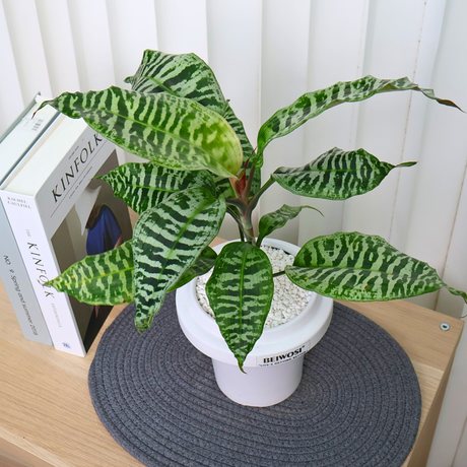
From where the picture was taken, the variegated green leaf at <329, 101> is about 72.0 cm away.
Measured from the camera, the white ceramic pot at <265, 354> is 79.9 cm away.
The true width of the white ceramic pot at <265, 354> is 17.3 cm.
